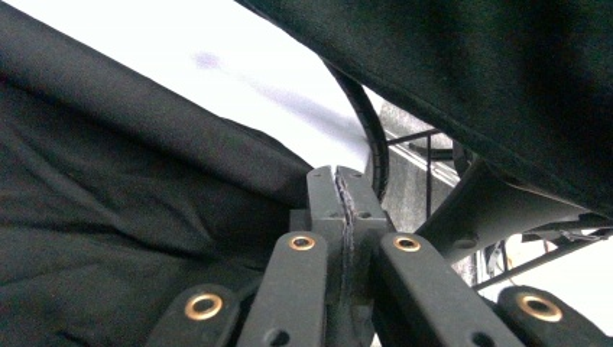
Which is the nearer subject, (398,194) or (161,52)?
(161,52)

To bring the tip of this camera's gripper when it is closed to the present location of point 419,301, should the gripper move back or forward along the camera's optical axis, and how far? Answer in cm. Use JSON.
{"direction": "back", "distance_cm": 5.8}

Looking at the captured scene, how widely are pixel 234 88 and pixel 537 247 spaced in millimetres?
1180

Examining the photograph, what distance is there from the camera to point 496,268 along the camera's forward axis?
108.4 centimetres

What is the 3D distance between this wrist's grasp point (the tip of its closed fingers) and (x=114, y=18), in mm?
141

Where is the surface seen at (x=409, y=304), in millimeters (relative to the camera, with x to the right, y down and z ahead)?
(19, 24, 58)

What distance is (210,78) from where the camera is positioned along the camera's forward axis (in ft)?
0.530

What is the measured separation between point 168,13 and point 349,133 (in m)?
0.120

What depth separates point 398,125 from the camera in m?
1.352

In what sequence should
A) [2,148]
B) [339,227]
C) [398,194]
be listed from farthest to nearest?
1. [398,194]
2. [2,148]
3. [339,227]

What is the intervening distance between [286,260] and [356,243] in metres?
0.024

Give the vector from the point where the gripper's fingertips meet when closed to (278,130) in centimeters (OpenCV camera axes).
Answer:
(-2.4, -3.0, 5.1)

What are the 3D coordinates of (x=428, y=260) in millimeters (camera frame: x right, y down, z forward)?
(26, 18, 66)

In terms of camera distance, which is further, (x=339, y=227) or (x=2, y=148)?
(x=2, y=148)

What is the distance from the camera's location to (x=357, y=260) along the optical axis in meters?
0.084

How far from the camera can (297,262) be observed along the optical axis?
6.6 cm

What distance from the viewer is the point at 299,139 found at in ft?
0.551

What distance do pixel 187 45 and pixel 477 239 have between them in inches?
12.54

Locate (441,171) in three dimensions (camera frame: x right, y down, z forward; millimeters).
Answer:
(534, -10, 1239)

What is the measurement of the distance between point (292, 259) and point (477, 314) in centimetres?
3.5

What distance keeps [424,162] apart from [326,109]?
1189 millimetres

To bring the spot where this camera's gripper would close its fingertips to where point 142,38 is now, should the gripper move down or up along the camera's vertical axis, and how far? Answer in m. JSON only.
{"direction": "up", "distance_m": 0.075}

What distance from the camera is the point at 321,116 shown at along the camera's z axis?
0.183 m

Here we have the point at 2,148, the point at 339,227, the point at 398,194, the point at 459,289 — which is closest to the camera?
the point at 459,289

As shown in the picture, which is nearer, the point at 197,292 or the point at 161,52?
the point at 197,292

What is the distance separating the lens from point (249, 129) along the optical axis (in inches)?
6.05

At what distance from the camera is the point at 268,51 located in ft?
0.623
